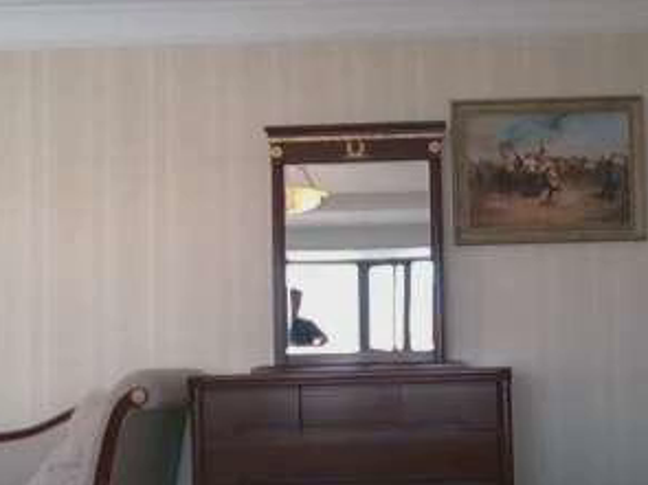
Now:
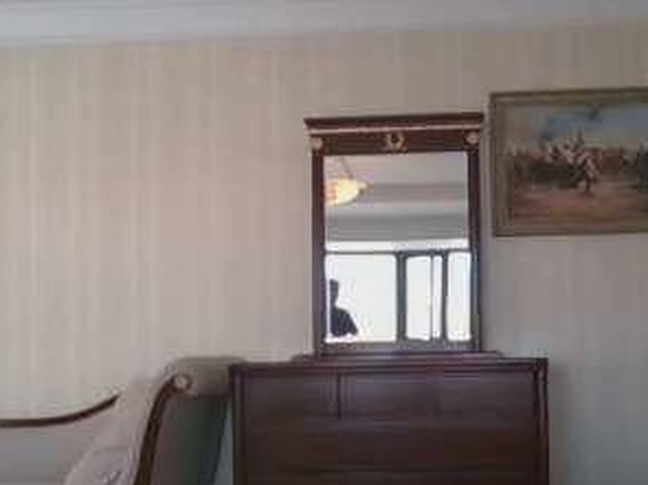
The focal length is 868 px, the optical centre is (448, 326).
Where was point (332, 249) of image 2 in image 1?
[293, 258]
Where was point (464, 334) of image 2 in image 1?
[427, 344]
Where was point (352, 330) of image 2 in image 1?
[314, 341]
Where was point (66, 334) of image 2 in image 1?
[19, 347]
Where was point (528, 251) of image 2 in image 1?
[491, 260]
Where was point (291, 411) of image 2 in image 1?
[251, 424]
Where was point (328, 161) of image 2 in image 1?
[288, 169]
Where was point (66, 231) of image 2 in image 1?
[19, 242]
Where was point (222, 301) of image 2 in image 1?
[181, 313]
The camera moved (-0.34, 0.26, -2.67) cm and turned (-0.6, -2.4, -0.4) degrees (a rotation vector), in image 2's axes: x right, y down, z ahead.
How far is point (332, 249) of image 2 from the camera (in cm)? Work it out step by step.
In image 1: (293, 258)
Lens distortion: small
Without the rotation = (293, 258) rotated by (0.6, 2.4, 0.4) degrees = (331, 248)
Parallax in x = 331 - 332 = -1 px, too small to triangulate
Depth ≈ 356.4 cm
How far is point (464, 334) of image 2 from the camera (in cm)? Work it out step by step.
In image 1: (427, 344)
Lens distortion: small
Without the rotation = (427, 344) rotated by (0.6, 2.4, 0.4) degrees = (463, 335)
Parallax in x = 463 - 464 = -1 px, too small to triangulate
Depth ≈ 354.6 cm
